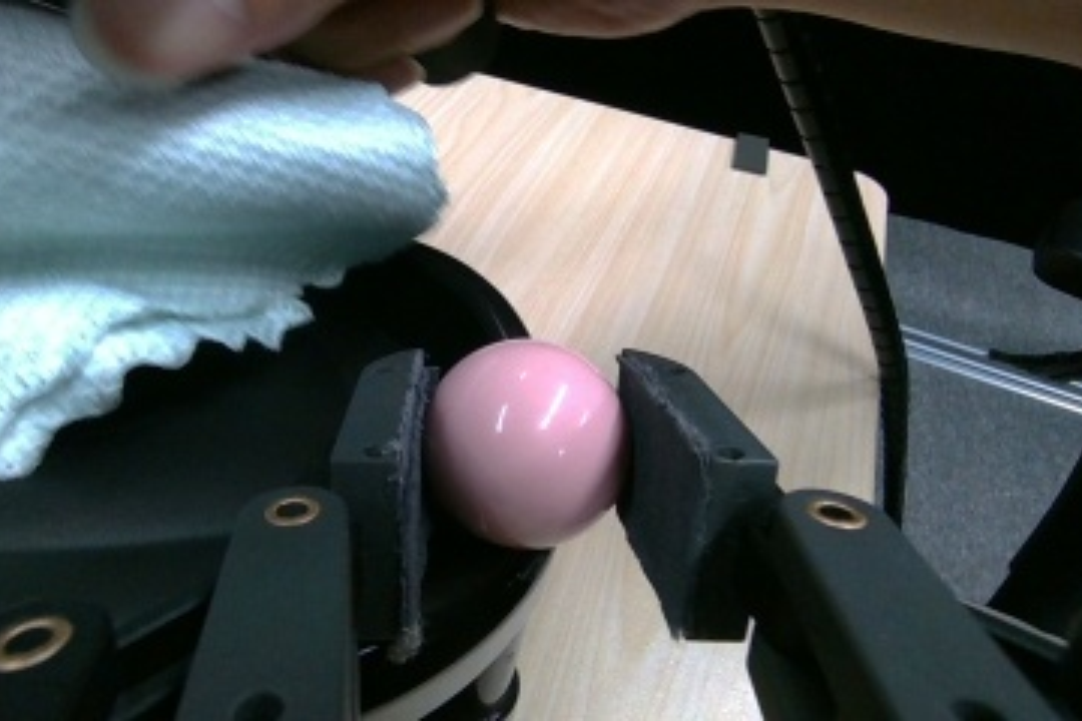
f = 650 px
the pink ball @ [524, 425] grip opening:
2.8 centimetres
